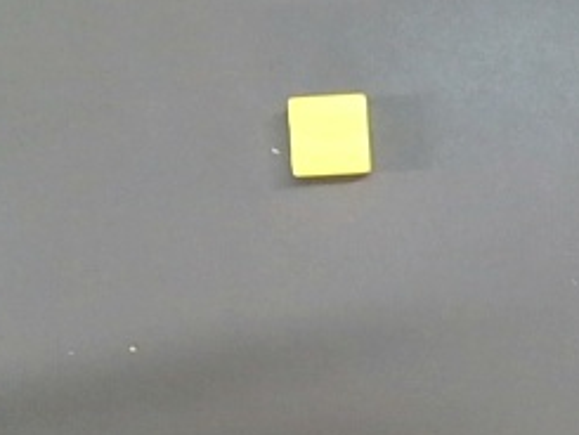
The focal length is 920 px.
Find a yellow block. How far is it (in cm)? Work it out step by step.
Position in the image: (329, 135)
Endpoints: (286, 139), (371, 135)
Size in the image = √((371 - 286)² + (139 - 135)²) = 85 px
Physical size ≈ 5.5 cm
Distance = focal length · physical size / size in the image = 920 · 5.5 / 85 = 59.5 cm
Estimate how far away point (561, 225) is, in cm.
62.3
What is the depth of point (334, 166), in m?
0.587
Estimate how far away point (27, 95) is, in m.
0.617
